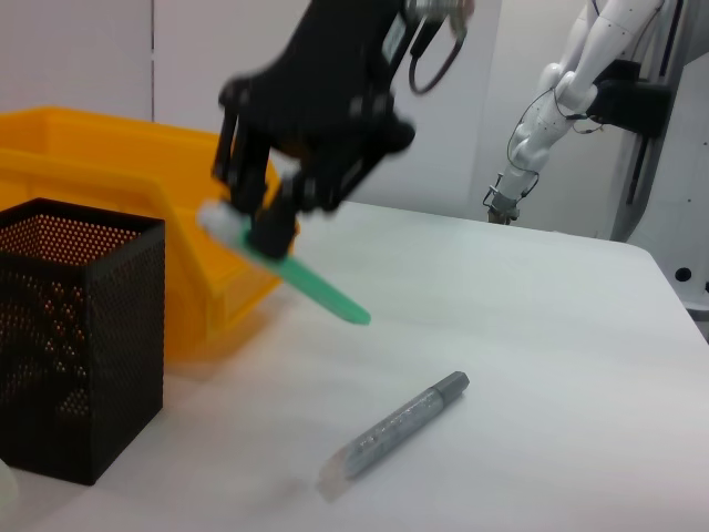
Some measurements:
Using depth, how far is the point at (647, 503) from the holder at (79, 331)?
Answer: 28cm.
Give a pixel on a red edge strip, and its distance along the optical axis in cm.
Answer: Not in frame.
